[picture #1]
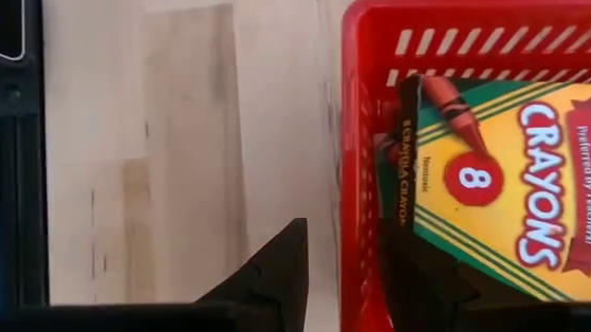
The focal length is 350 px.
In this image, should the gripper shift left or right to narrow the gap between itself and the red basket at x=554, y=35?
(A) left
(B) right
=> B
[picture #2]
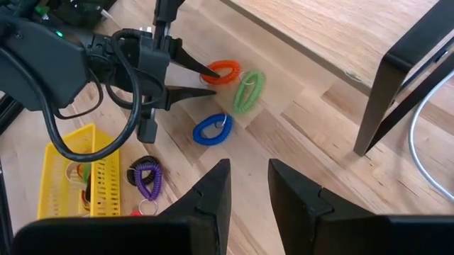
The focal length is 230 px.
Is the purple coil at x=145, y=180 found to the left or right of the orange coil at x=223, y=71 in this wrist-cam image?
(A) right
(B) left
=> B
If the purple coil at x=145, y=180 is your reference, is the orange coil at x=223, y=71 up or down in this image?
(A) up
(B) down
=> A
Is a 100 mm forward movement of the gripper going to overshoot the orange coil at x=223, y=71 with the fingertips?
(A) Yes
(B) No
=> B
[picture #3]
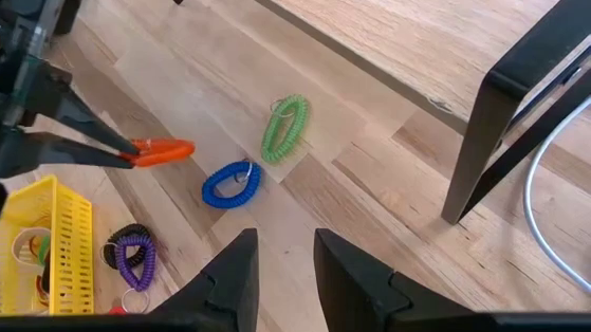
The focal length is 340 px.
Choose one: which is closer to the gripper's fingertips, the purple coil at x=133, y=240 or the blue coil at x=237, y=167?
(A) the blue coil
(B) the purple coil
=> A
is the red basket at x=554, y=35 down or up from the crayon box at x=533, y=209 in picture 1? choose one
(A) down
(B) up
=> B
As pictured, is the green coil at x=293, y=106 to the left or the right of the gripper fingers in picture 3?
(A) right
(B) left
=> A
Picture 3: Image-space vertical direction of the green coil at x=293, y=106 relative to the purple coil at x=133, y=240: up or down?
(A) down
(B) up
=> B
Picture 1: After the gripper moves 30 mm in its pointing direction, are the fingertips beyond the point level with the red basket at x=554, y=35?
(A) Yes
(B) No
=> A
